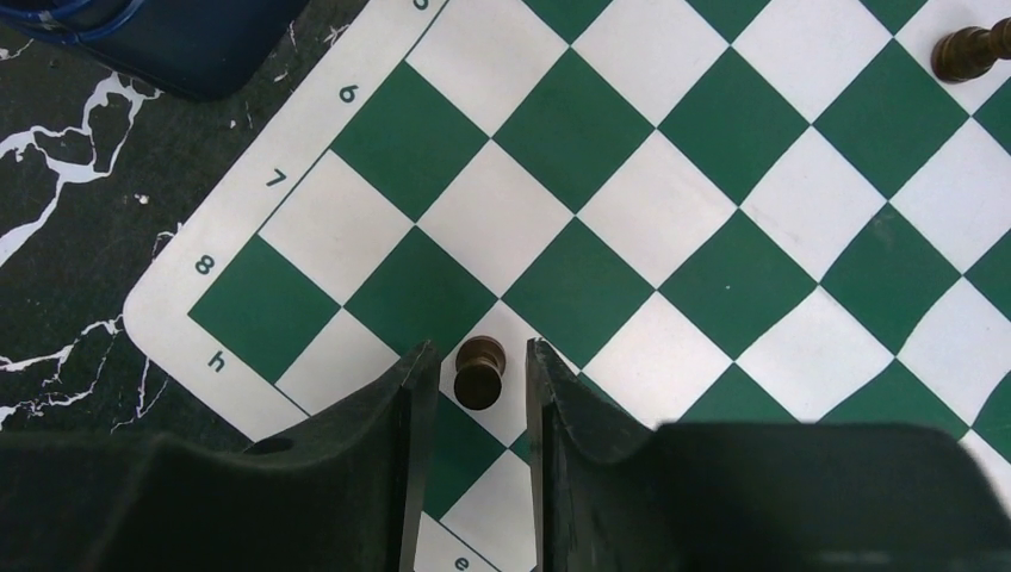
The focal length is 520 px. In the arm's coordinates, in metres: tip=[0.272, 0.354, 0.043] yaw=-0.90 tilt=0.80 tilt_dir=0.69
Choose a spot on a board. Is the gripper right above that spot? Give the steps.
Board: at (671, 184)
Spot straight below the gripper: (479, 351)
Offset right in the image ≈ 0.062 m
Offset up in the image ≈ 0.051 m
Image right, in the arm's axes = (cos(yaw), sin(yaw)) = (cos(-0.90), sin(-0.90)) = (0.622, -0.783)
Image up, in the arm's axes = (-sin(yaw), cos(yaw)) = (0.783, 0.622)
Move = offset right · image right + offset up · image up = 0.062 · (0.622, -0.783) + 0.051 · (0.783, 0.622) = (0.078, -0.017) m
Goal = tip + move = (0.272, 0.354) + (0.078, -0.017) = (0.350, 0.337) m
Distance to move = √(0.078² + (-0.017)²) = 0.080 m
Lined up (within 0.02 m)? 0.080 ≥ 0.02, so no
